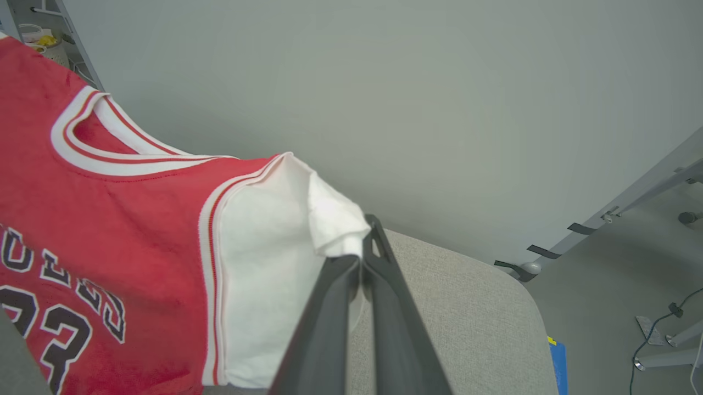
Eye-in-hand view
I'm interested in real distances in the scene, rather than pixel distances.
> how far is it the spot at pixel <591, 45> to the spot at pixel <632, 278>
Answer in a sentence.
A straight line from the spot at pixel <591, 45> to the spot at pixel <632, 278> would be 49.4 inches long.
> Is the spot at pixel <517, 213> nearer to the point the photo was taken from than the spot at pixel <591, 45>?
nope
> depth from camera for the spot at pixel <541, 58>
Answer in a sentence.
The z-distance from the camera to the spot at pixel <541, 58> is 13.8 inches.
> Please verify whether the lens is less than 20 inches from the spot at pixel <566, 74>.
yep
